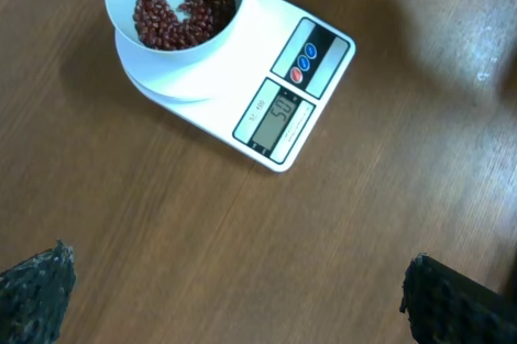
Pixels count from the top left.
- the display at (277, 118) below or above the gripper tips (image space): above
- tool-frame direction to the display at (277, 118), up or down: down
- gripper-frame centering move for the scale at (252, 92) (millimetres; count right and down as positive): [8, 32]
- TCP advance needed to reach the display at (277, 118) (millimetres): 246
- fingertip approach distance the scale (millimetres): 259
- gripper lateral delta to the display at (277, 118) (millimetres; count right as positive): 32
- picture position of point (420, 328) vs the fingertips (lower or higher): lower
